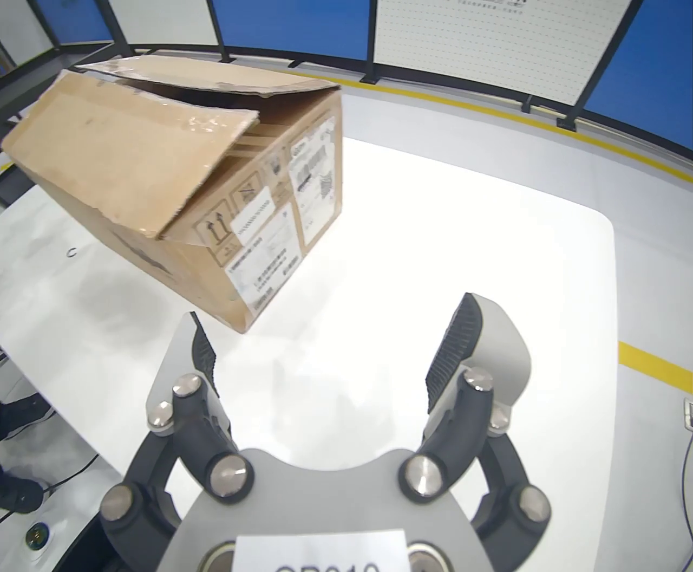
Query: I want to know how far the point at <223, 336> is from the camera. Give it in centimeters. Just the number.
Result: 29.5
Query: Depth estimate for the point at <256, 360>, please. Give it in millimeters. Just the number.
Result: 281
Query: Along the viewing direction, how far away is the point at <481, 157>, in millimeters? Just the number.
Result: 1506
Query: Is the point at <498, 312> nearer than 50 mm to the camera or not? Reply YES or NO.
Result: NO
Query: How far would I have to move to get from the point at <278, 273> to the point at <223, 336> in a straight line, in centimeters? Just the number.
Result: 9.3
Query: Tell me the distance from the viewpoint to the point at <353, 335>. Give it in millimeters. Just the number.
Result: 293
